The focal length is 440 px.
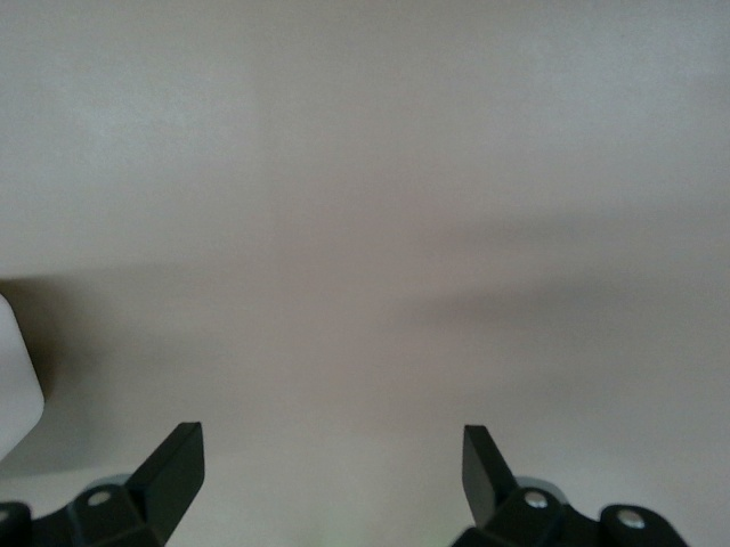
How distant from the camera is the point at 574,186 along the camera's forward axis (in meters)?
0.491

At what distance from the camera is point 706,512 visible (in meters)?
0.618

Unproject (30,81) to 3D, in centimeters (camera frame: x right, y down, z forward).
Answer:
(-34.3, -19.7, 44.5)

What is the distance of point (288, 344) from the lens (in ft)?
1.741

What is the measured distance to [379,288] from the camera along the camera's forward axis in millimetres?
516

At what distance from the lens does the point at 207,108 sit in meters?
0.457

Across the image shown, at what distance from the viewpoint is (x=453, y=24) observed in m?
0.444

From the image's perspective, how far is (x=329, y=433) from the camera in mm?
565

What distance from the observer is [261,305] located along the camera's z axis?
517mm

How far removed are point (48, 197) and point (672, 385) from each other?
0.778 m

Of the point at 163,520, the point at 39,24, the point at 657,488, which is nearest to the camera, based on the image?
the point at 163,520

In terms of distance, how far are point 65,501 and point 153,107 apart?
0.522 m

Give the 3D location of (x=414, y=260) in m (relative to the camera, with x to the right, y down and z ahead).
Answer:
(0.054, -0.017, 0.508)

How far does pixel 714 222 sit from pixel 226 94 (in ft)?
1.856

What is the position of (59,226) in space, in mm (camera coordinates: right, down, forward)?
(-341, -54, 484)

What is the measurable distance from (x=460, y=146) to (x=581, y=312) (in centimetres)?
25.0

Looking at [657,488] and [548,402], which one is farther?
[657,488]

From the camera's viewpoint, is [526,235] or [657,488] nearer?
[526,235]

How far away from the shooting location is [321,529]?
605 mm

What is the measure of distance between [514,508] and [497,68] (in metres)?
0.456

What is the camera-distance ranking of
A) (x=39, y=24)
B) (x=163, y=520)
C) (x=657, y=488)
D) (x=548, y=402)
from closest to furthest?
1. (x=163, y=520)
2. (x=39, y=24)
3. (x=548, y=402)
4. (x=657, y=488)

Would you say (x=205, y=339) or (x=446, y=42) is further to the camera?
(x=205, y=339)

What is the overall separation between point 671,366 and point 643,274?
13.4cm
